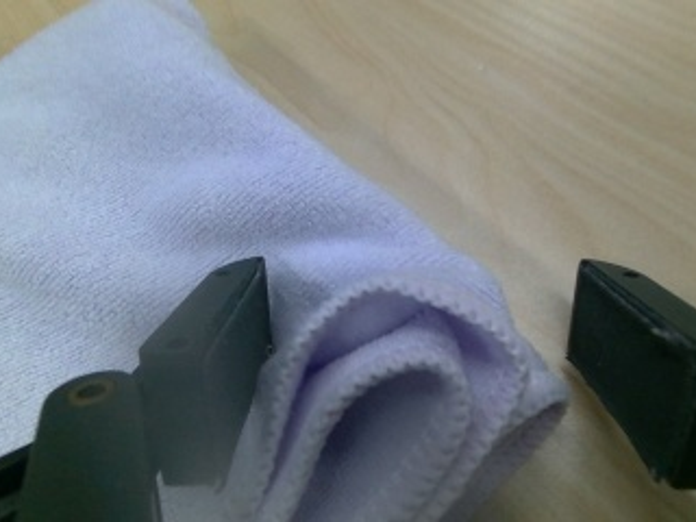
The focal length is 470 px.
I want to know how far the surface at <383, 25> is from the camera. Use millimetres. 172 millimetres
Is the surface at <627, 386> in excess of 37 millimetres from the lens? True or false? True
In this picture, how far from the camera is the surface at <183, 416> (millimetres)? 66 millimetres
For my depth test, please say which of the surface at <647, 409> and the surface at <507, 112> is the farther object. The surface at <507, 112>
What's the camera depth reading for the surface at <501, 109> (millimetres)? 142 millimetres
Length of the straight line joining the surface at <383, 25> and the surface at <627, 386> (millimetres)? 149 millimetres
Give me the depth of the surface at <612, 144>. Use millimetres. 127 millimetres
